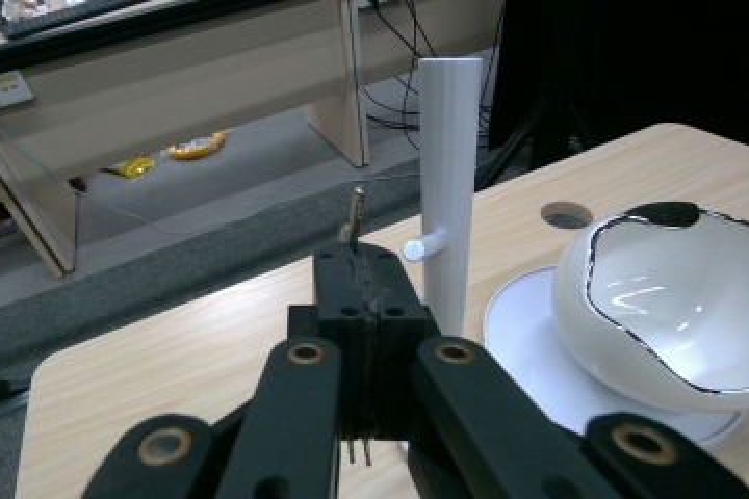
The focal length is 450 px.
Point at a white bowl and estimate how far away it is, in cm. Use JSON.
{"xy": [654, 285], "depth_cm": 32.6}
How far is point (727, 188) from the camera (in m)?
0.48
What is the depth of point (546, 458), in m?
0.05
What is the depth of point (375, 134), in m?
2.00
